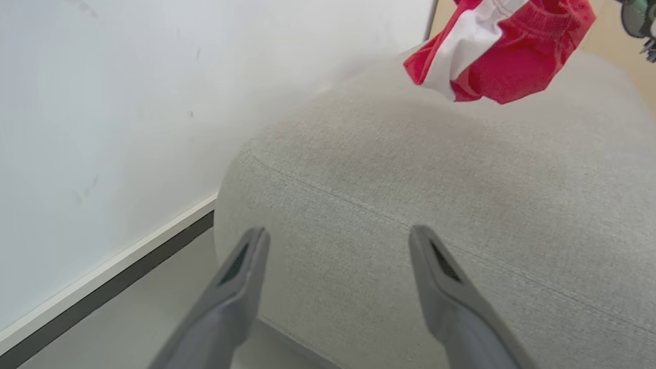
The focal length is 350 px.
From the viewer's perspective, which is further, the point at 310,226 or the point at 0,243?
the point at 0,243

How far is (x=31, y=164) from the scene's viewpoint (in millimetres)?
413

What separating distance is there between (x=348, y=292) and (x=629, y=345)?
0.23m

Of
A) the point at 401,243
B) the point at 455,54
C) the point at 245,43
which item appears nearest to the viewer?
the point at 455,54

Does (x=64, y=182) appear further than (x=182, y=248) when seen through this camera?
No

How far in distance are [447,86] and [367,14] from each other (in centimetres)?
84.9

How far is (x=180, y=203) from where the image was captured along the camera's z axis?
0.66 meters

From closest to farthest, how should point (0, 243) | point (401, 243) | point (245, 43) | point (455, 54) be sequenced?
point (455, 54), point (401, 243), point (0, 243), point (245, 43)

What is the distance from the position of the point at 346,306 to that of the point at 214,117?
45.7cm

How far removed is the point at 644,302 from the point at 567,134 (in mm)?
228

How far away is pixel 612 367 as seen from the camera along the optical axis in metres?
0.26

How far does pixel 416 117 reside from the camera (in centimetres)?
42.8

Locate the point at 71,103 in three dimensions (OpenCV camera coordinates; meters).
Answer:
(-0.316, -0.100, 0.432)

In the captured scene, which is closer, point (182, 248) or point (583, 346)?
point (583, 346)

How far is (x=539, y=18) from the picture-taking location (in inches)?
9.86

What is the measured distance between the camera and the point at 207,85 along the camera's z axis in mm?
616

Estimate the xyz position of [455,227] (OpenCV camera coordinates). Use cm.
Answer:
(11.6, 3.9, 31.3)

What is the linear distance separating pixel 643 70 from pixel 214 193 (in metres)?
1.43

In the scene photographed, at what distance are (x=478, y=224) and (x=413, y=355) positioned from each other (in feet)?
0.48

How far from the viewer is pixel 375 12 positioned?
1063 millimetres

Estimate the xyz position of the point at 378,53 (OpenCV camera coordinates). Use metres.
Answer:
(0.173, -0.443, 1.203)

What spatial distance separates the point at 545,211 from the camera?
0.32 m

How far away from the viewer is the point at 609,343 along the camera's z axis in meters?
0.26
